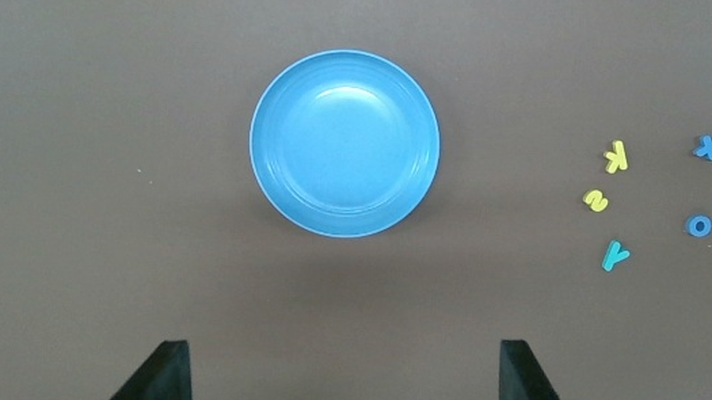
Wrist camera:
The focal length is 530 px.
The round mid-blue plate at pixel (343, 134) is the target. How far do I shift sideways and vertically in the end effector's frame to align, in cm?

left 3 cm; up 5 cm

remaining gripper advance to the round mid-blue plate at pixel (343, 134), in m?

approx. 0.41 m

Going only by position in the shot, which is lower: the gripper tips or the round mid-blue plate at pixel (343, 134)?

the gripper tips

